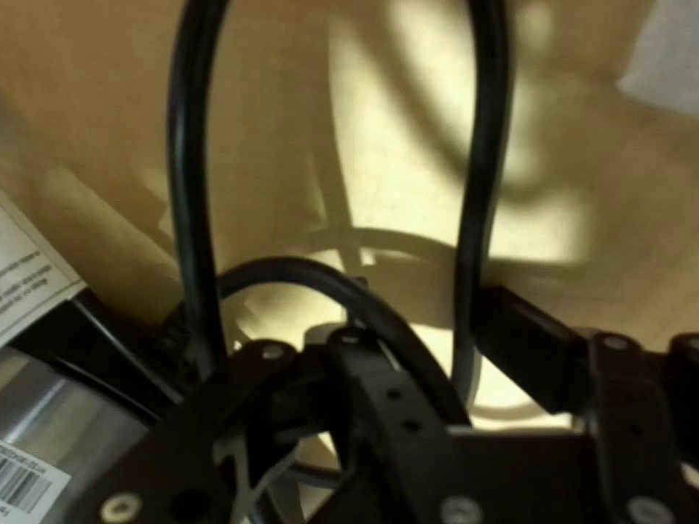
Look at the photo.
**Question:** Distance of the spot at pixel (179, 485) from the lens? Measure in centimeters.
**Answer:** 8.1

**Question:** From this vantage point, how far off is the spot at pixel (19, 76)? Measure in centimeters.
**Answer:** 17.4

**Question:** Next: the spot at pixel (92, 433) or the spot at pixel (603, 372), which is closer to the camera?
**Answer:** spot at pixel (603, 372)

